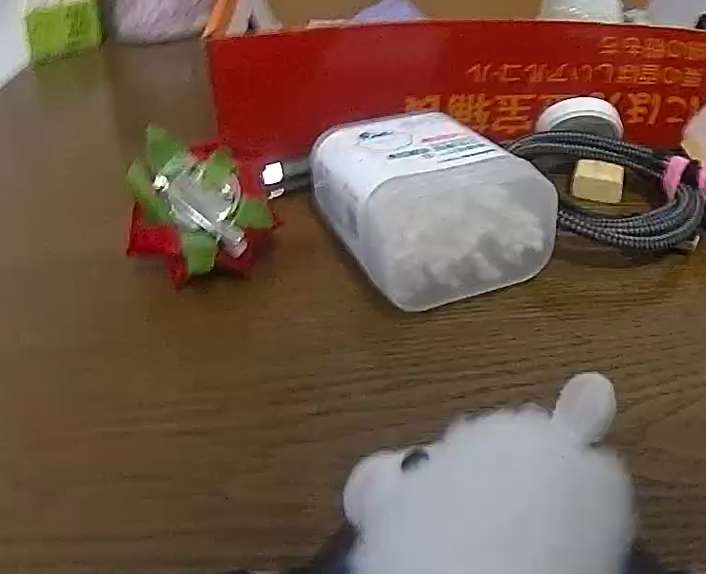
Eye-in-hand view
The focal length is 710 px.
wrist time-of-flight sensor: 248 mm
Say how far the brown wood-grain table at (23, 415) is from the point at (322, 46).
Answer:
18.9 centimeters
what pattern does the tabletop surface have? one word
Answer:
woodgrain
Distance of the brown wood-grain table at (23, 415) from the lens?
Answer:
21.6 centimeters
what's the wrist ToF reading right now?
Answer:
The wrist ToF sensor reads 248 mm.
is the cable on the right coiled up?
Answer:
yes, it's coiled
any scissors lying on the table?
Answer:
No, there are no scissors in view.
